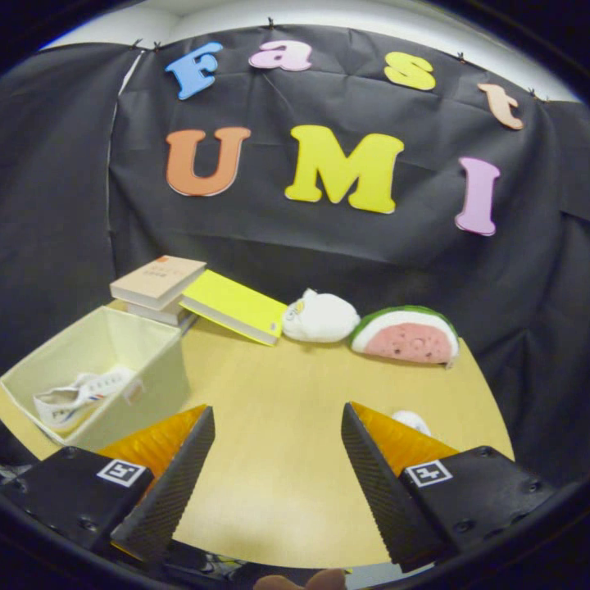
What does the white plush toy at pixel (320, 316) measure across?
around 185 mm
What's the length of the vector from the watermelon-slice cushion at pixel (407, 334) to the white plush toy at pixel (320, 316)?
around 226 mm
Give the depth of the white plush toy at pixel (320, 316) relative to the camera.
around 642 mm
